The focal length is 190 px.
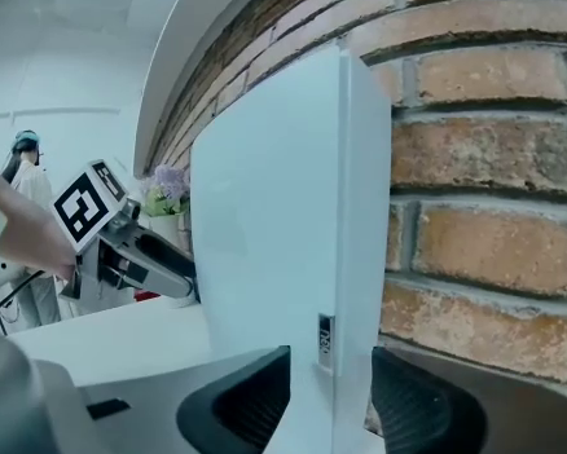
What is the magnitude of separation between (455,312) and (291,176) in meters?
0.14

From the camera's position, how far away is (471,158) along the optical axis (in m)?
0.09

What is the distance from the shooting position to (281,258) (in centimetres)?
12.0

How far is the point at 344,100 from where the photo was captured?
93 mm

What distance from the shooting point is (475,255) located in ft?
0.28

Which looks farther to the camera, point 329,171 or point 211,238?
point 211,238

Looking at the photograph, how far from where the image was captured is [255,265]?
0.453ft

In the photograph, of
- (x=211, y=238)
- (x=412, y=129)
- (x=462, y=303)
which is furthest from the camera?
(x=211, y=238)

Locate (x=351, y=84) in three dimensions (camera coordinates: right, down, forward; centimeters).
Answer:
(3.3, -7.9, 9.2)

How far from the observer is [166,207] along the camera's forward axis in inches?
18.17

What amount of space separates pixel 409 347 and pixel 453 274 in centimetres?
7.0

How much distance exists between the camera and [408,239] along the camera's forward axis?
0.394ft

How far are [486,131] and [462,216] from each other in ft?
0.19

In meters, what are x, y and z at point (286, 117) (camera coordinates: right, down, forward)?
(0.000, -0.070, 0.120)

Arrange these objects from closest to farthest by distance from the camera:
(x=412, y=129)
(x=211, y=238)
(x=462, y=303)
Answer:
1. (x=462, y=303)
2. (x=412, y=129)
3. (x=211, y=238)

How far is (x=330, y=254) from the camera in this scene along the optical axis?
0.10 meters

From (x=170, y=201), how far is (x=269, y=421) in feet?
1.56

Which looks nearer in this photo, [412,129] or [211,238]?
[412,129]

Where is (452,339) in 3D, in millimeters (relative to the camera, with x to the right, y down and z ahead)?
(116, 78, 90)

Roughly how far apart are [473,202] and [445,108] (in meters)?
0.07

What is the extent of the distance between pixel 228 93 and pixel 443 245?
0.42 meters

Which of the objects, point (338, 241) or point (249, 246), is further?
point (249, 246)

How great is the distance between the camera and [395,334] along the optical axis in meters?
0.12
